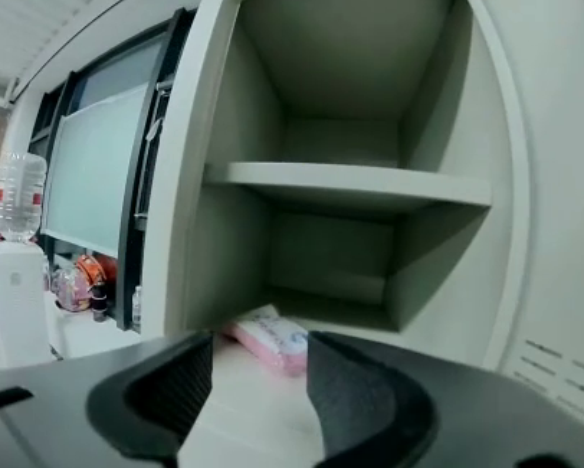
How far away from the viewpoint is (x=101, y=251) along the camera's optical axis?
118.0 centimetres

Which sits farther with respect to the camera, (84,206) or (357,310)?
(84,206)

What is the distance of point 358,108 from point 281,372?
1.742ft

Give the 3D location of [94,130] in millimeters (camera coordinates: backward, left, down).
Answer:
(-1241, 1612, -866)

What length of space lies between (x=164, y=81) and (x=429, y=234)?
4.816 feet

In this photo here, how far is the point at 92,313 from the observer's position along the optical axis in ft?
3.334

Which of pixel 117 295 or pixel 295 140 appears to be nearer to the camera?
pixel 295 140

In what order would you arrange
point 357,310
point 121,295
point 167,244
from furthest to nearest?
point 121,295 > point 357,310 > point 167,244

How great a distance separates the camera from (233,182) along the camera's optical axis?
20.5 centimetres

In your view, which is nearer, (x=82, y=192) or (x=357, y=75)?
(x=357, y=75)

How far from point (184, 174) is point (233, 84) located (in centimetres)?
18.3

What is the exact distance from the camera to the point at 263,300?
45.0 cm

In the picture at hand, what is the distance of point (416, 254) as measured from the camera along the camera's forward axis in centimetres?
34.3

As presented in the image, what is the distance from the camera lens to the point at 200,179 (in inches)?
6.89

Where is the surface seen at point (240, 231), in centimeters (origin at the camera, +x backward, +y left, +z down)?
(-34.9, 8.3, -0.5)

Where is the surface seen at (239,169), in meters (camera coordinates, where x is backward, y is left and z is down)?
(-0.203, 0.051, -0.064)

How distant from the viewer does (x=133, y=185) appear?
3.213 ft

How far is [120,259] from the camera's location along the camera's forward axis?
996 mm

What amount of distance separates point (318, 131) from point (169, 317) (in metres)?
0.538

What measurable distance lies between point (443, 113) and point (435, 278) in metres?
0.224

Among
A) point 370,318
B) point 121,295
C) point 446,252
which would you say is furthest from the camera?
point 121,295

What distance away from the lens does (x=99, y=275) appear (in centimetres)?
110.3

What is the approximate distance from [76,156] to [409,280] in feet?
7.930
